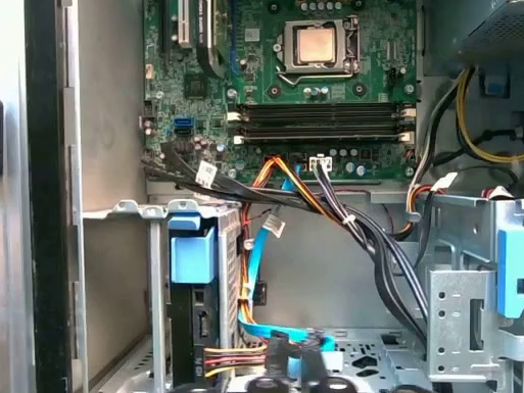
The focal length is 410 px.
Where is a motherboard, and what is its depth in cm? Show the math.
Location: (281, 49)
Endpoints: (146, 65), (415, 65)
Span in pixels = 415 - 146 = 269 px
Actual span ~ 24.0 cm
Depth = focal length * actual span / span in pixels = 410 * 24.0 / 269 = 36.6 cm
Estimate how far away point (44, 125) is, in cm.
21.7
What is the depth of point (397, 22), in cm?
35.3
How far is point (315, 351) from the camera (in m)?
0.149
